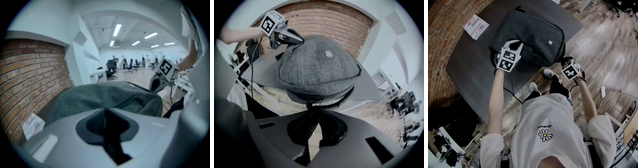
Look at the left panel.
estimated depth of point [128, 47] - 396.3 cm
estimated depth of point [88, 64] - 184.2 cm
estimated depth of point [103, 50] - 427.1 cm
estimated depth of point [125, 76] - 296.8 cm
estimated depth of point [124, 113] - 7.3 cm
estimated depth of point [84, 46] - 116.4 cm
